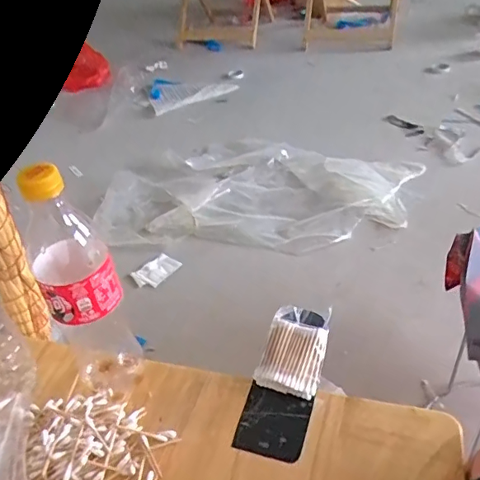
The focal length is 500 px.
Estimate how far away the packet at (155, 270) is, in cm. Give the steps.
Edges: (137, 286), (178, 261)
Real size ≈ 13.6 cm
Size in pixels = √((178 - 137)² + (286 - 261)²) = 48 px
Depth = focal length × real size / size in pixels = 500 × 13.6 / 48 = 141.7 cm
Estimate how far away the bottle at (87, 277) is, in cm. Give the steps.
Edges: (34, 163), (119, 394)
Real size ≈ 21.2 cm
Size in pixels = √((119 - 34)² + (394 - 163)²) = 246 px
Depth = focal length × real size / size in pixels = 500 × 21.2 / 246 = 43.1 cm
